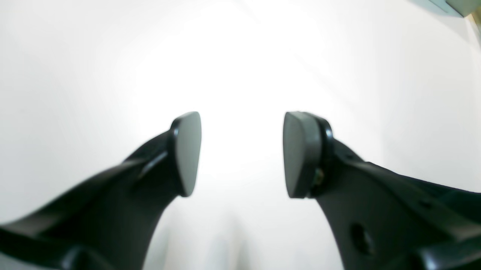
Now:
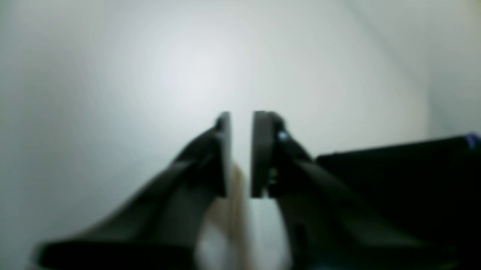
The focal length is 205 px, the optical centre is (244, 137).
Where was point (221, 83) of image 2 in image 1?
[214, 136]
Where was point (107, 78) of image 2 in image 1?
[134, 138]
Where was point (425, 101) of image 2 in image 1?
[376, 137]
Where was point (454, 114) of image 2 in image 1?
[403, 146]
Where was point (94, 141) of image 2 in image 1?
hidden
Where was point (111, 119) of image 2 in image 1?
hidden
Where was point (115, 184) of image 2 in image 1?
hidden
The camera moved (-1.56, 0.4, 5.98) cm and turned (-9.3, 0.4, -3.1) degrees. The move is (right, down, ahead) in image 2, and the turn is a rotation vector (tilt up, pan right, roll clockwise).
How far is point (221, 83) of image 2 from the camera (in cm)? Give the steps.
Same point in image 1: (214, 136)
Lens distortion: small
Without the rotation = (214, 136) rotated by (9.3, -0.4, 3.1) degrees = (213, 101)
Disparity in y = 101 − 83 = 18 px
Pixels from centre = 101 − 137 = -36 px
Depth = (focal length × move down − pixels from centre × move ahead) / disparity = (205 × 0.4 − (-36) × 5.98) / 18 = (82 − (-215.28)) / 18 = 297.28 / 18 = 16.5 cm
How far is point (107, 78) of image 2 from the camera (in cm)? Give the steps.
Same point in image 1: (134, 138)
Lens distortion: small
Without the rotation = (134, 138) rotated by (9.3, -0.4, 3.1) degrees = (132, 98)
Disparity in x = 132 − 107 = 25 px
Pixels from centre = 132 − 244 = -112 px
Depth = (focal length × move right − pixels from centre × move ahead) / disparity = (205 × (-1.56) − (-112) × 5.98) / 25 = (-319.8 − (-669.76)) / 25 = 349.96 / 25 = 14.0 cm
